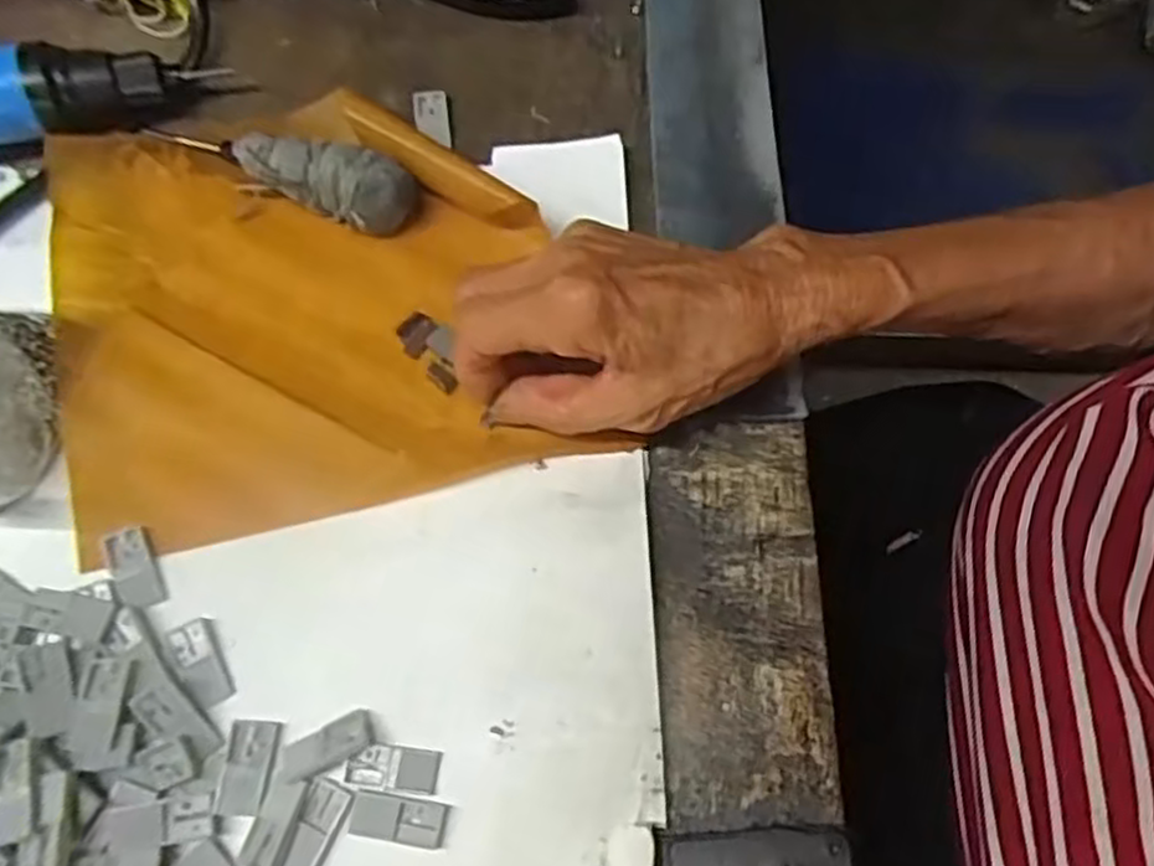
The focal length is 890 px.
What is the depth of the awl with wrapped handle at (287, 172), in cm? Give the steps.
Edge pixels: (143, 130), (399, 233)
True span ≈ 10.8 cm
Apparent span = √((399 − 143)² + (233 − 130)²) = 276 px
Distance = focal length × true span / apparent span = 890 × 10.8 / 276 = 34.8 cm
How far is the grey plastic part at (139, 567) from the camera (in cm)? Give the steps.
Edge pixels: (123, 529), (145, 608)
True span ≈ 2.7 cm
Apparent span = √((145 − 123)² + (608 − 529)²) = 82 px
Distance = focal length × true span / apparent span = 890 × 2.7 / 82 = 29.3 cm
